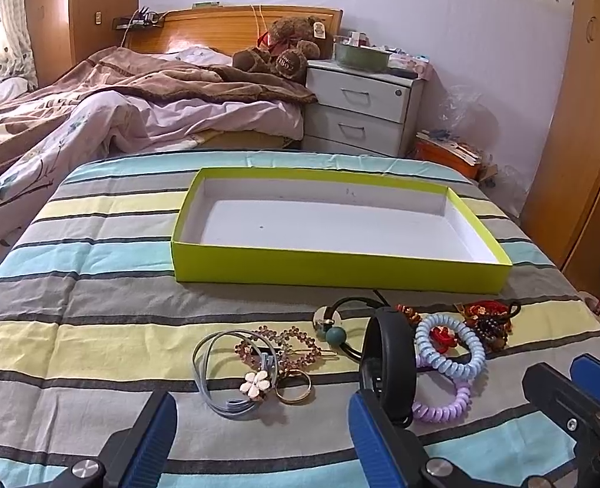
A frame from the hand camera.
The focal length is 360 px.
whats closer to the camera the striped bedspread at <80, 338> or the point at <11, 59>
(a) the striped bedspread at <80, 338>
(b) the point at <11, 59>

(a)

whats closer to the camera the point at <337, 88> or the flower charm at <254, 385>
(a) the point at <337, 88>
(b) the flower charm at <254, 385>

(b)

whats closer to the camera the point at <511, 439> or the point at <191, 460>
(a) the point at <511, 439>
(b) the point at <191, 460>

(b)

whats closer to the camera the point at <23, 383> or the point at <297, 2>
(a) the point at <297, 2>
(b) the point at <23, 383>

(b)

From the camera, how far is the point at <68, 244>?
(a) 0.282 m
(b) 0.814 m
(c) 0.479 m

(a)

